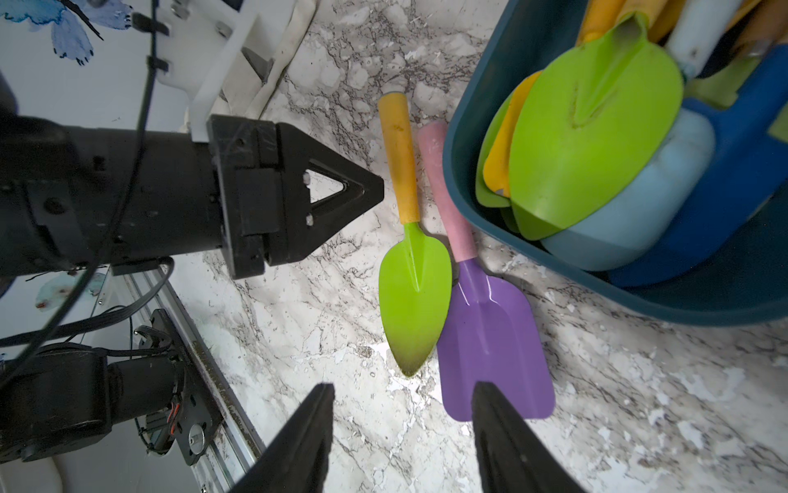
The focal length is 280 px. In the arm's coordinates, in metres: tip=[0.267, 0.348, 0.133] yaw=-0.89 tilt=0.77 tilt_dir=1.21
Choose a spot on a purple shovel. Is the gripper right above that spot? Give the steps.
Purple shovel: at (489, 338)
Spot straight below the gripper: (470, 349)
Error right in the picture ~ 0.014 m
Error up in the picture ~ 0.008 m
Picture right, in the arm's axes = (cos(yaw), sin(yaw)) = (cos(-0.89), sin(-0.89)) = (0.629, -0.777)
Picture up, in the arm's axes = (-sin(yaw), cos(yaw)) = (0.777, 0.629)
Move = error right * picture right + error up * picture up = 0.014 * (0.629, -0.777) + 0.008 * (0.777, 0.629) = (0.015, -0.006) m
Target = tip + move = (0.267, 0.348) + (0.015, -0.006) = (0.282, 0.342) m
Distance to move = sqrt(0.015**2 + (-0.006)**2) = 0.016 m
Lined up (within 0.02 m)? 0.016 < 0.02, so yes
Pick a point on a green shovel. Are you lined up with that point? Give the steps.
Green shovel: at (413, 294)
Spot straight below the gripper: (470, 349)
Error right in the picture ~ -0.046 m
Error up in the picture ~ 0.037 m
Picture right, in the arm's axes = (cos(yaw), sin(yaw)) = (cos(-0.89), sin(-0.89)) = (0.629, -0.777)
Picture up, in the arm's axes = (-sin(yaw), cos(yaw)) = (0.777, 0.629)
Move = error right * picture right + error up * picture up = -0.046 * (0.629, -0.777) + 0.037 * (0.777, 0.629) = (0.000, 0.059) m
Target = tip + move = (0.267, 0.348) + (0.000, 0.059) = (0.267, 0.407) m
Distance to move = sqrt(0.000**2 + 0.059**2) = 0.059 m
Lined up (within 0.02 m)? 0.059 >= 0.02, so no
